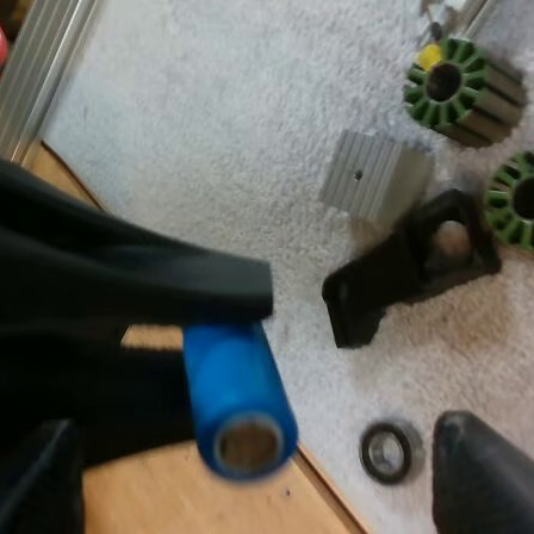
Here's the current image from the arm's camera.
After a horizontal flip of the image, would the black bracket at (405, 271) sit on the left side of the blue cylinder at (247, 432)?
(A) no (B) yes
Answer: (B)
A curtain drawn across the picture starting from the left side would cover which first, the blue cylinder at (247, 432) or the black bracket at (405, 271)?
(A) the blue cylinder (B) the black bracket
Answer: (A)
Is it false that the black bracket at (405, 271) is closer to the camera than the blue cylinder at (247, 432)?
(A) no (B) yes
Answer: (B)
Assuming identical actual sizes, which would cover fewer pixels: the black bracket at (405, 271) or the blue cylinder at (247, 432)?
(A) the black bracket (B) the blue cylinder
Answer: (A)
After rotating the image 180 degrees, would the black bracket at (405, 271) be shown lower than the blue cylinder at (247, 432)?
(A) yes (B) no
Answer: (A)
